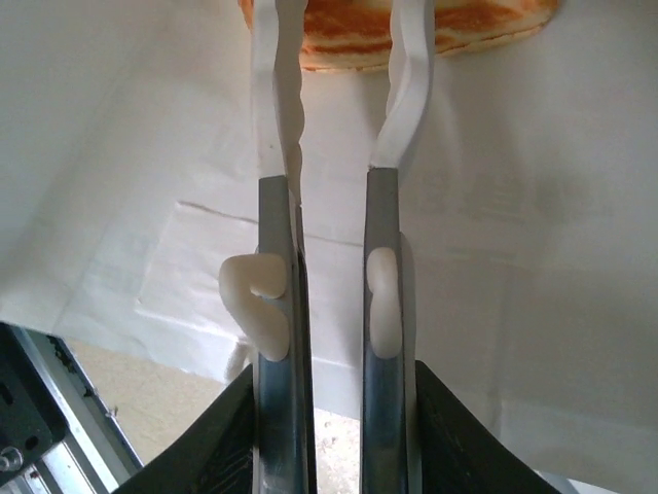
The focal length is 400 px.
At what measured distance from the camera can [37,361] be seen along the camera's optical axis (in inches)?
10.09

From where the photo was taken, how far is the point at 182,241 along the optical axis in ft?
0.760

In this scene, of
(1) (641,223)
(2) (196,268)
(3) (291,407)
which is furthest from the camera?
(2) (196,268)

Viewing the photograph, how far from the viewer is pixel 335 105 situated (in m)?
0.211

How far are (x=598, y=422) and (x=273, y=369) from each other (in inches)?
7.28

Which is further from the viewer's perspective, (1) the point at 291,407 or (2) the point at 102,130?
(2) the point at 102,130

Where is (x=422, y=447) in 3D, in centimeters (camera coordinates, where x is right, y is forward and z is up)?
(1.8, 7.6, -3.9)

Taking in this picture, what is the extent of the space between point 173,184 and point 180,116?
39 mm

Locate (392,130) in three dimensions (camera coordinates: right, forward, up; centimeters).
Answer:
(1.4, 9.1, 2.6)

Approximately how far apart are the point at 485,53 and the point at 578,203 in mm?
85

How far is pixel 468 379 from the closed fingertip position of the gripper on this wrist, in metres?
0.127

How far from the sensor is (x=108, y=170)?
241 mm

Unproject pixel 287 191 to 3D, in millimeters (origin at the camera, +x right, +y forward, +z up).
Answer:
(-9, 89, 12)

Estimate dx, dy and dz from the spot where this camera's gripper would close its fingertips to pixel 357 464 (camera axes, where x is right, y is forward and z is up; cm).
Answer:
(1.3, 11.8, -8.4)

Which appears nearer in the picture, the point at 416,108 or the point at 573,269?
the point at 416,108

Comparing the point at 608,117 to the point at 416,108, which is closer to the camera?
the point at 416,108

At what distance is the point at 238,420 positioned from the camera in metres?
0.068

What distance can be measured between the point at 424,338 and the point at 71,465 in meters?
0.235

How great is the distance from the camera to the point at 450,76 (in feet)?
0.654

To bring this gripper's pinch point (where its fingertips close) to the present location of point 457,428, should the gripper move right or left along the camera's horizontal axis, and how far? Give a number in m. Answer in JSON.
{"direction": "right", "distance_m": 0.019}

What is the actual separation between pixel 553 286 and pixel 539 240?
0.075ft

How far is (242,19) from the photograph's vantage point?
221mm

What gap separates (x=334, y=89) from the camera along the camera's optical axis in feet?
0.693

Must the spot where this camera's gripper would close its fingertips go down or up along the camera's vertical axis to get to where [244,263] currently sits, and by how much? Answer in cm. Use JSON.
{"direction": "up", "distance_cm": 2.9}

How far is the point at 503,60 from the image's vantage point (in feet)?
0.637

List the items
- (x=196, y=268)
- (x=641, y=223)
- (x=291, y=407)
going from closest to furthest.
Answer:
1. (x=291, y=407)
2. (x=641, y=223)
3. (x=196, y=268)

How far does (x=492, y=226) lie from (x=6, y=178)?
29.7 centimetres
